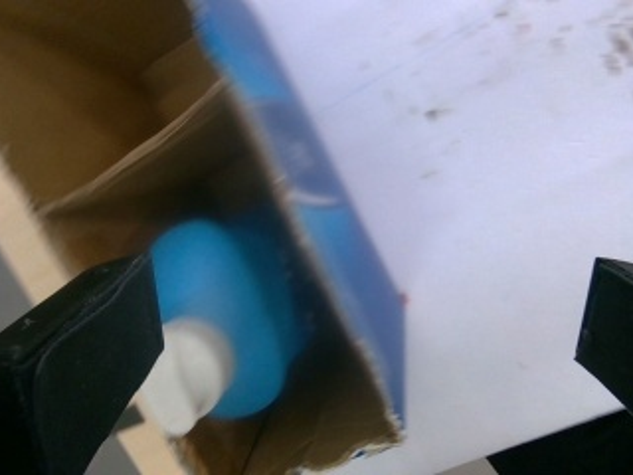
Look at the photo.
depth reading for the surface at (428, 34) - 288 millimeters.
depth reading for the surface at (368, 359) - 162 millimeters.
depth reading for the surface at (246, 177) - 320 millimeters.
